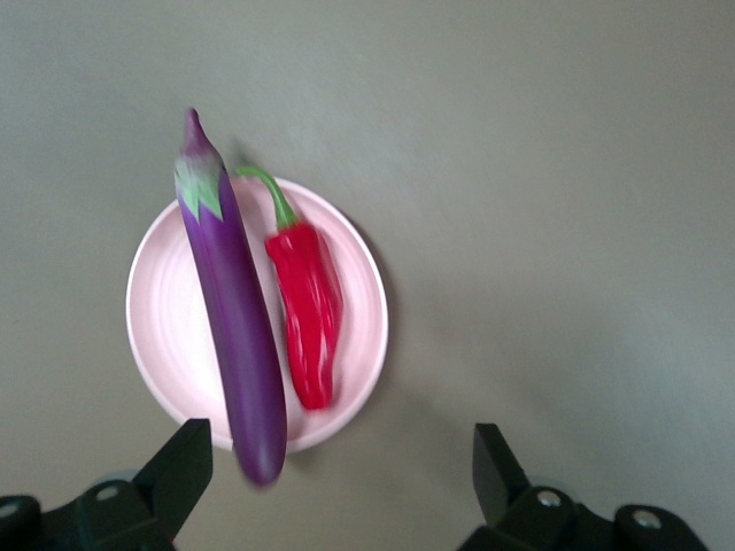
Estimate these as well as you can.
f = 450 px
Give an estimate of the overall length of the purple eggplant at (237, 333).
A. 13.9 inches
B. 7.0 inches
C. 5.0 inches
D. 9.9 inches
D
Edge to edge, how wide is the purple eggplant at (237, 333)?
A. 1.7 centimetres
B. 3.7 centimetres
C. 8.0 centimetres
B
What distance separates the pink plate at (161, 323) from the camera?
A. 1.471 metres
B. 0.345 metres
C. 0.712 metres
B
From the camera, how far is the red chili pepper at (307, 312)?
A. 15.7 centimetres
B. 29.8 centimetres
B
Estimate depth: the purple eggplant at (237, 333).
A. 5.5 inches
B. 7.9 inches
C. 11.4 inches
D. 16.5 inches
C
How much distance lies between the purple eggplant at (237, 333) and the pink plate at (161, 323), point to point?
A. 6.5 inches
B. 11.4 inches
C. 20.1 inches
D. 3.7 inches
D
